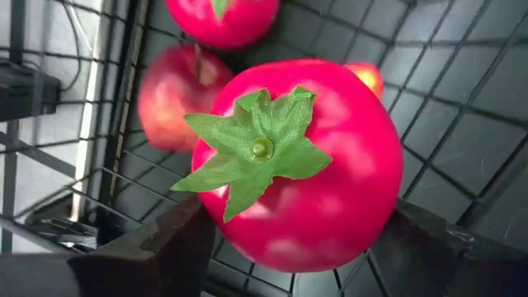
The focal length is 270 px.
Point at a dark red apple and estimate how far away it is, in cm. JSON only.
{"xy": [175, 96], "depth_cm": 15.7}
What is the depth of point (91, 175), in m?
0.240
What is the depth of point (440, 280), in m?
0.061
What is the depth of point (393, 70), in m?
0.196
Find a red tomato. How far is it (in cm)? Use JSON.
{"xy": [300, 165], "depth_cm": 6.4}
